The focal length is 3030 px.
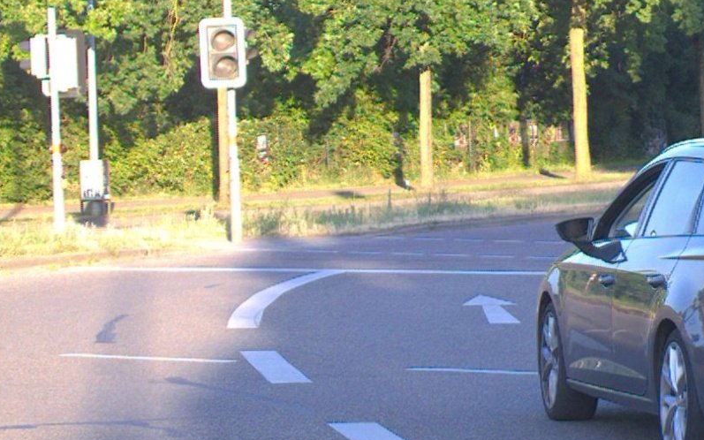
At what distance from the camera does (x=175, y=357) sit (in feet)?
66.9

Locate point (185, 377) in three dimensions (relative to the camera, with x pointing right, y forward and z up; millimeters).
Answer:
(-1021, 18763, -963)

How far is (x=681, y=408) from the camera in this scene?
13.2 m

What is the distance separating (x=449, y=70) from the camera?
79.4m

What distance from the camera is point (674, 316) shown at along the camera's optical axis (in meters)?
13.3

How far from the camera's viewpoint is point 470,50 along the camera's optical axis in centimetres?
7838

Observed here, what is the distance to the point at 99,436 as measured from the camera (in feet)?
49.2

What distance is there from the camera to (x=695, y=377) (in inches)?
506

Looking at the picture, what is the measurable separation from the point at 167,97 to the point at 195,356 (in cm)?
5587

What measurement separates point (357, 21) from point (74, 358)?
193ft

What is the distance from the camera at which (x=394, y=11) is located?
76.2 meters

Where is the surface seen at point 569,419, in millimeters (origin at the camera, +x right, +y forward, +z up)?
(1119, 15579, -1020)

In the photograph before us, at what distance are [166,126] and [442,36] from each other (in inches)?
296

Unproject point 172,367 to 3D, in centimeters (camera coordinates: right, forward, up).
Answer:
(-114, 1950, -94)

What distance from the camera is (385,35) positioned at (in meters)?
76.1
